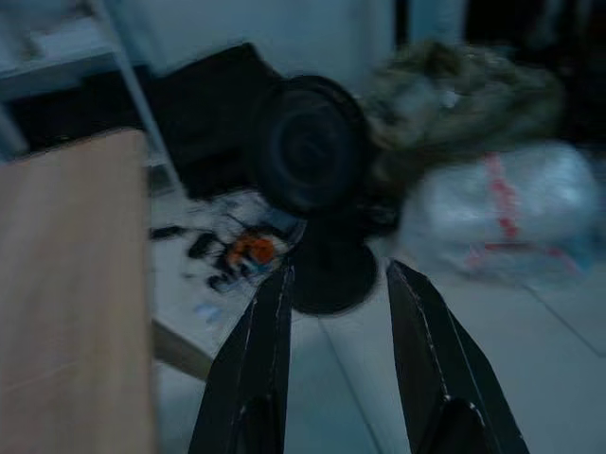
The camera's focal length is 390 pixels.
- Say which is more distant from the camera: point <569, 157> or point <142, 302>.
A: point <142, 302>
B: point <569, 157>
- B
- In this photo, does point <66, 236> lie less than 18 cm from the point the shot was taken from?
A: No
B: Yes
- A
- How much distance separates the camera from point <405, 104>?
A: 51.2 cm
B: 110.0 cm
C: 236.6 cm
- B
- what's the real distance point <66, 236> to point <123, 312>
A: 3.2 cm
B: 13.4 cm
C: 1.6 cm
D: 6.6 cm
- B
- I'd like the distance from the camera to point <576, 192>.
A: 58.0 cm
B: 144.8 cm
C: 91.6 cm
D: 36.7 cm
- C
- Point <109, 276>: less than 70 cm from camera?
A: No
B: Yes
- B
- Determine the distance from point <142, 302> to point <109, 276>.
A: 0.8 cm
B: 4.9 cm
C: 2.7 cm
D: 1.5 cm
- B
